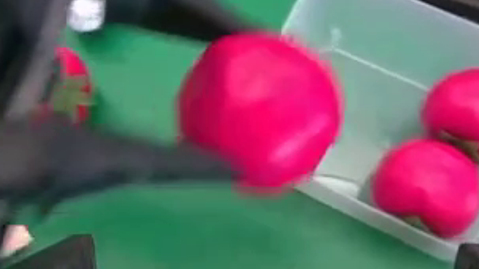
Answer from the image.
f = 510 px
Query: If the arm was aimed at the red tomato seen at (260, 103) but stopped at the red fruit seen at (426, 181), on which side of its target did it miss, right or left?
Result: right
Query: If both were identical tools, which would look smaller to this wrist camera, the red fruit seen at (426, 181) or the red tomato seen at (260, 103)?
Result: the red fruit
Query: Turn the photo upside down with a half-turn. Is the red tomato seen at (260, 103) then to the left or right of the red fruit seen at (426, 181)?
Result: right
Query: If this were one lens of a stereo pair, which would show the larger disparity between left and right images: the red tomato seen at (260, 103) or the red fruit seen at (426, 181)?
Result: the red tomato
